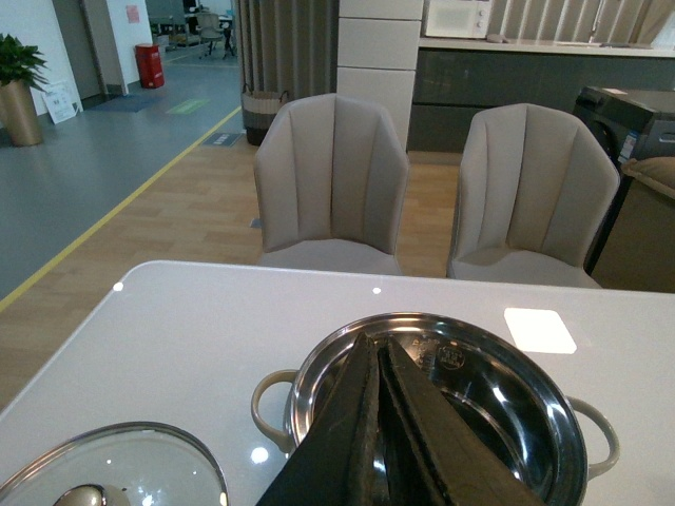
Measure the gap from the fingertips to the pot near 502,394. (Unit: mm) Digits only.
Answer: 361
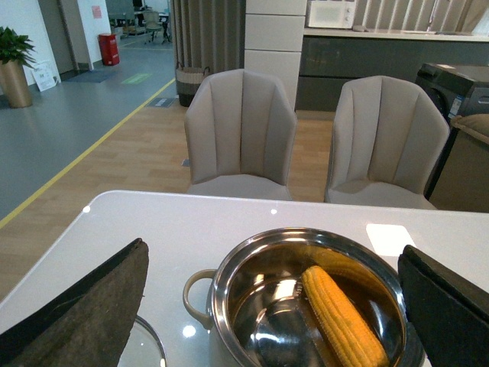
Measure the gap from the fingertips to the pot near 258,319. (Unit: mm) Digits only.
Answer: 362
